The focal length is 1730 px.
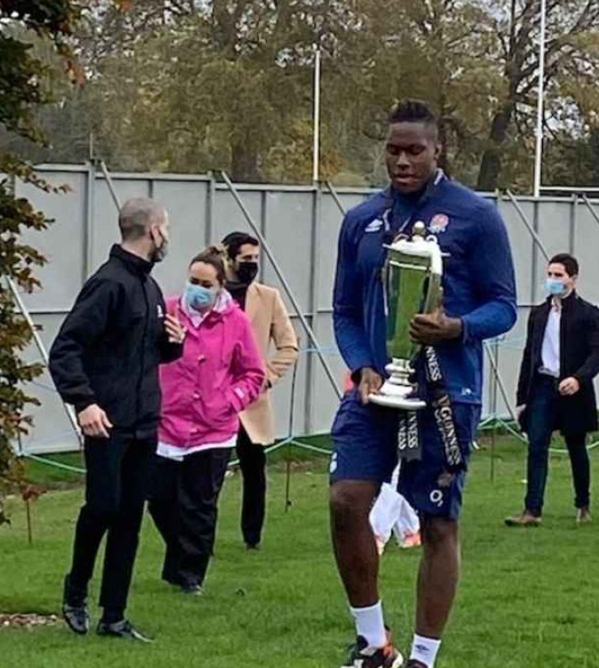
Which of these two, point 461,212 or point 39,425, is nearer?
point 461,212

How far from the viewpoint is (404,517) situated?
12154 mm

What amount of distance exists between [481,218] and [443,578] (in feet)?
4.57

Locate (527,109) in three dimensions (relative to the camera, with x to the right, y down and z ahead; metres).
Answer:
(6.39, -6.28, 48.50)

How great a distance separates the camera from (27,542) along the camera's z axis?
12698 mm

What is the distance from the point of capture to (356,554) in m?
6.74

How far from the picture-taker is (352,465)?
21.8 feet

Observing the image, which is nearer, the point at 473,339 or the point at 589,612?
the point at 473,339

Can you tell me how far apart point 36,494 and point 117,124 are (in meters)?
37.4

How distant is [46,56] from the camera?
12874mm

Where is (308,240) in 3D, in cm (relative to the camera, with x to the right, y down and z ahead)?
(11, -118, 2190)

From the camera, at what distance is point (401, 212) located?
266 inches

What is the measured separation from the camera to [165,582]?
34.1 feet

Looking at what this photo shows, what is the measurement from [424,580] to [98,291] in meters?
2.33

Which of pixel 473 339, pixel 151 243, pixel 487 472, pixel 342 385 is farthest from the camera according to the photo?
pixel 342 385

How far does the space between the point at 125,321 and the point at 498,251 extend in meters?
2.22

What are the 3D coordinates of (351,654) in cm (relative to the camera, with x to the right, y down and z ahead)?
(21, 128, 695)

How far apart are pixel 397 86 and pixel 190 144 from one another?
5.49m

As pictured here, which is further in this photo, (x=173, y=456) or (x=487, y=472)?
(x=487, y=472)

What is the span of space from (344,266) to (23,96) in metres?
2.71

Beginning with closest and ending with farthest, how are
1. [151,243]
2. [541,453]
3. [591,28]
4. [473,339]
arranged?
[473,339], [151,243], [541,453], [591,28]

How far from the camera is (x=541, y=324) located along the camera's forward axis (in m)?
13.7

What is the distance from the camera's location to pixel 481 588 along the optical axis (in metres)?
10.0
